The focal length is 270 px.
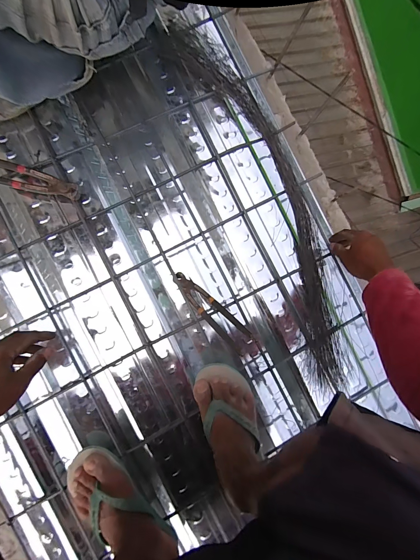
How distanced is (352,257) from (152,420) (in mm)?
501

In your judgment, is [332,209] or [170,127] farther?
[332,209]

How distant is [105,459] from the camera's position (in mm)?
520

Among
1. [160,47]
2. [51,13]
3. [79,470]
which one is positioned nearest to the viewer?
[51,13]

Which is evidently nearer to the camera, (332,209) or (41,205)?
(41,205)

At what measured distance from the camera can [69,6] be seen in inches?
13.77

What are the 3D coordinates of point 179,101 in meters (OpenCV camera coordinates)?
(-0.066, -0.384, 0.588)

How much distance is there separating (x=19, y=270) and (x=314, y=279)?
0.616m

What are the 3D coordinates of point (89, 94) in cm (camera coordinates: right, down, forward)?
(-27.0, -41.6, 61.1)

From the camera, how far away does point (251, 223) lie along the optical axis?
58.7 centimetres

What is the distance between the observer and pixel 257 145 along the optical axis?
67.0 centimetres

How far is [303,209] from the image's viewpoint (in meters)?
0.584

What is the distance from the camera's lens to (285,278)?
58.8 centimetres

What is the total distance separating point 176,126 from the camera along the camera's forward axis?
587 mm

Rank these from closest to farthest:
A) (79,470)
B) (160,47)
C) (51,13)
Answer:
(51,13), (79,470), (160,47)

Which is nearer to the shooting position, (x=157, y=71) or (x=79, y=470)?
(x=79, y=470)

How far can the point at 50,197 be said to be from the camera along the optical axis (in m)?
0.542

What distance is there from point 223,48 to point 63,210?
490 mm

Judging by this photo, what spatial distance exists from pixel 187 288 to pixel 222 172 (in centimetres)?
26.0

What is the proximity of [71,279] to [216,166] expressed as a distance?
0.381m

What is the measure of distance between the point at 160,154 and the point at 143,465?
26.60 inches

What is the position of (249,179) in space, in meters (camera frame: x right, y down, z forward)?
(0.086, -0.217, 0.592)

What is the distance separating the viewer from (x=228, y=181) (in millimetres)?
585
